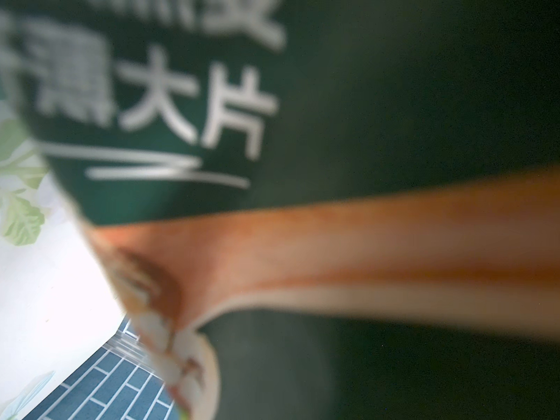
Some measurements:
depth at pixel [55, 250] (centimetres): 24.3
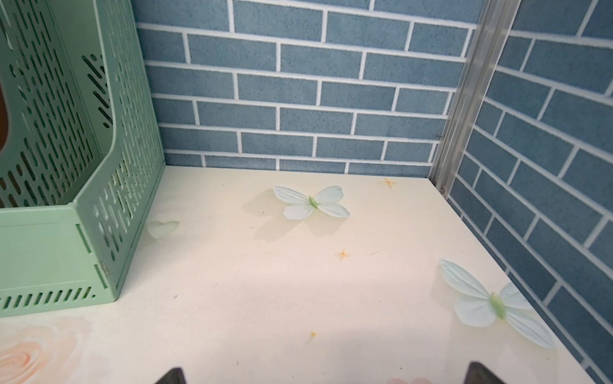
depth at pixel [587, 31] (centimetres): 30.9
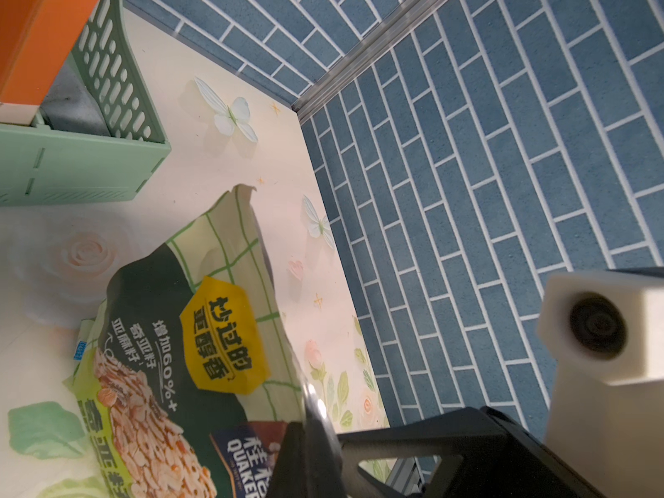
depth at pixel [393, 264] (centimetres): 58.9
